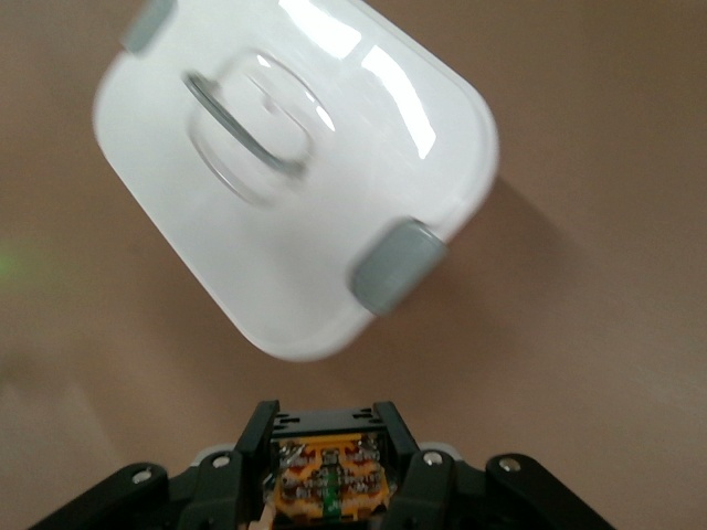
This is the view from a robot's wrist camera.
**Question:** The grey latch at (409, 251) — how wide is it in reality? Report lengths in cm. Round it.
**Answer:** 4 cm

**Question:** Length of the grey latch at (409, 251) (longest side)? Report lengths in cm. Round it.
**Answer:** 6 cm

**Question:** Let me know the depth of the grey latch at (409, 251). Report lengths in cm. Round it.
**Answer:** 28 cm

